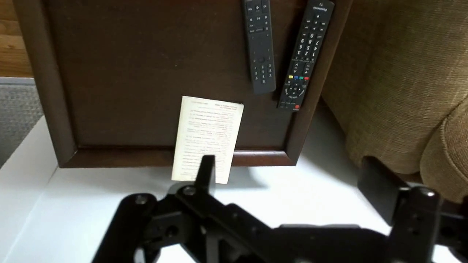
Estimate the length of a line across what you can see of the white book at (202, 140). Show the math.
True size ≈ 12.3 cm
Edges: (176, 137), (235, 145)
Size in pixels = √((235 - 176)² + (145 - 137)²) = 60 px
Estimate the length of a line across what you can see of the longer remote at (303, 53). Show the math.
True size ≈ 4.8 cm
Edges: (293, 50), (317, 58)
Size in pixels = √((317 - 293)² + (58 - 50)²) = 25 px
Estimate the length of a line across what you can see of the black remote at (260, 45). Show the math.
True size ≈ 4.6 cm
Edges: (247, 47), (273, 45)
Size in pixels = √((273 - 247)² + (47 - 45)²) = 26 px
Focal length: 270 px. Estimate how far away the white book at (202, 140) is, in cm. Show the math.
Distance = focal length × true size / size in pixels = 270 × 12.3 / 60 = 55.4 cm
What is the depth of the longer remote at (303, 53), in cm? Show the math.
Distance = focal length × true size / size in pixels = 270 × 4.8 / 25 = 51.8 cm
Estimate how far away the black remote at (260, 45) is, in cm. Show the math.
Distance = focal length × true size / size in pixels = 270 × 4.6 / 26 = 47.8 cm
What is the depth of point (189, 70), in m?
0.494
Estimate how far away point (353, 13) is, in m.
0.736
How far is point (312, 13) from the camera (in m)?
0.447
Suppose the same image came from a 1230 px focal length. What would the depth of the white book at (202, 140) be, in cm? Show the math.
Distance = focal length × true size / size in pixels = 1230 × 12.3 / 60 = 252.2 cm
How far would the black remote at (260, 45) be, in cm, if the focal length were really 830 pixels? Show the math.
Distance = focal length × true size / size in pixels = 830 × 4.6 / 26 = 146.8 cm
